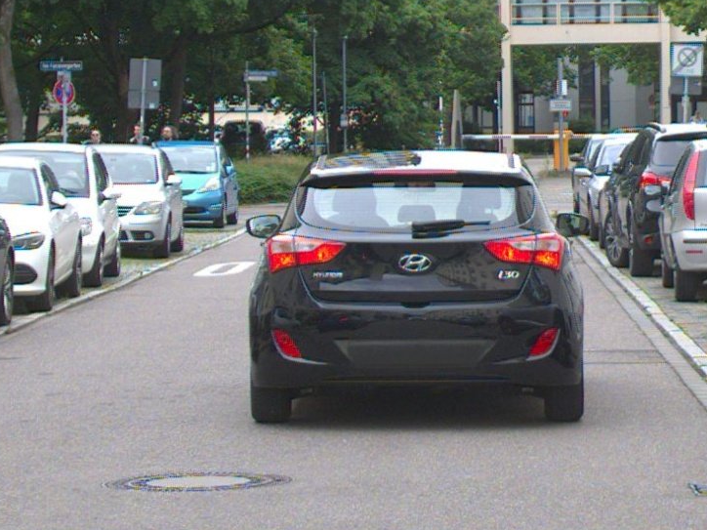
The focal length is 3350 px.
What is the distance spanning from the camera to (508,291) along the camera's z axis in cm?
1698

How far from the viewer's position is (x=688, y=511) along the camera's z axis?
44.9 ft

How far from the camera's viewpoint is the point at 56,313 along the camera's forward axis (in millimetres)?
30645

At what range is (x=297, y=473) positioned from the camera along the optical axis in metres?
15.3

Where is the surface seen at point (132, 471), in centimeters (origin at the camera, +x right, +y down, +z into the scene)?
(-102, 95, 1555)

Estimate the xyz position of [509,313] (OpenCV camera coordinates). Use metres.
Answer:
(0.79, 0.24, 16.82)

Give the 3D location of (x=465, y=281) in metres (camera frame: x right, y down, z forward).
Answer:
(0.57, 0.08, 16.85)

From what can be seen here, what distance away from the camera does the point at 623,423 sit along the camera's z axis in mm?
17821

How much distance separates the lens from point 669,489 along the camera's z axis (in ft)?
47.8

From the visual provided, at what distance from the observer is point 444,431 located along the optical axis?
17.4 meters

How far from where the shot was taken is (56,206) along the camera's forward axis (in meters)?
32.2

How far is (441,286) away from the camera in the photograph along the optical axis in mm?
16877
